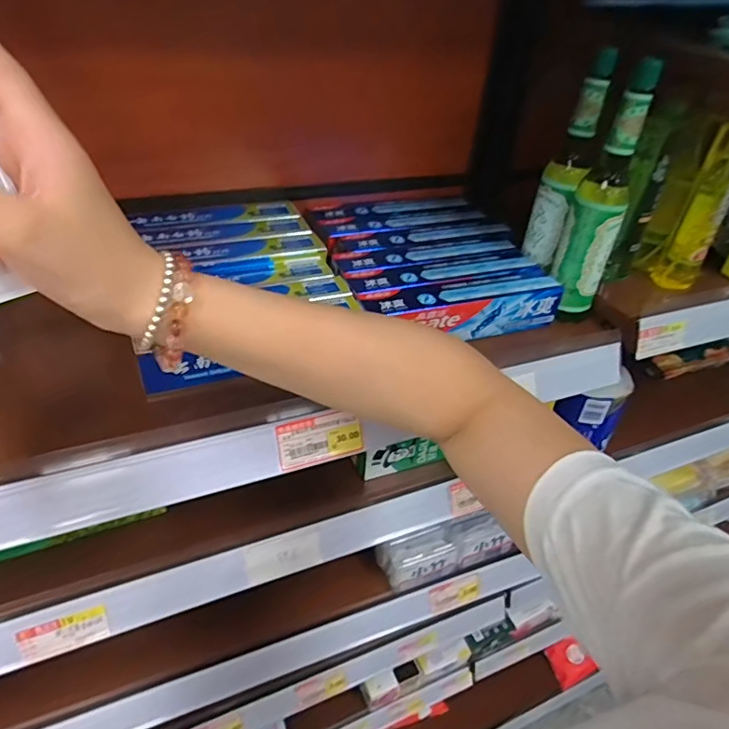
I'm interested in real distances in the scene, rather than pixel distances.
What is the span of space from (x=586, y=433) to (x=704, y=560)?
1.636ft

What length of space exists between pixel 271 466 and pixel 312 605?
0.992 ft

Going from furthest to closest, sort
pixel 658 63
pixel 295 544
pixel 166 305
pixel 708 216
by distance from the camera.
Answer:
pixel 708 216 > pixel 295 544 > pixel 658 63 > pixel 166 305

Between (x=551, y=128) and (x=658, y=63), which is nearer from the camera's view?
(x=658, y=63)

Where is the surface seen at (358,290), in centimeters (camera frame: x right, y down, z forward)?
(-0.6, -6.9, 49.5)

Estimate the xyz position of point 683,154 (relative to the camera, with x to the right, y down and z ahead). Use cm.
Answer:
(32.9, -21.7, 54.1)

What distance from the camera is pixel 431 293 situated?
494 millimetres

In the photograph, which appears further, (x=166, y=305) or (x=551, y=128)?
(x=551, y=128)

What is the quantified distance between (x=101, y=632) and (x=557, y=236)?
0.556 m

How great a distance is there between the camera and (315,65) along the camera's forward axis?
552 millimetres

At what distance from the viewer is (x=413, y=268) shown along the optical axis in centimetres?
52.8

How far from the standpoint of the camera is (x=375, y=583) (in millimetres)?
660

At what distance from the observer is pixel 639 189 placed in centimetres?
52.6

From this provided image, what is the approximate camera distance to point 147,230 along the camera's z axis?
20.80 inches

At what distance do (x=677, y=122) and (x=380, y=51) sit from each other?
30.0cm

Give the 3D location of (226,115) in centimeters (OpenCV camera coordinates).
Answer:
(-14.5, -26.1, 55.5)

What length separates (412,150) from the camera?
638 mm

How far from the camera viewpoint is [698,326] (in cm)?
57.8

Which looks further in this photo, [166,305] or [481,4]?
[481,4]

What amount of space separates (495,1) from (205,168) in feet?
1.146

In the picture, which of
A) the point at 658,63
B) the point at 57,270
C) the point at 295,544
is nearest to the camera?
the point at 57,270

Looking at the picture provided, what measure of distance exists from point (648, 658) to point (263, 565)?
34.8cm

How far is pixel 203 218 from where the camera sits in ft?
1.826
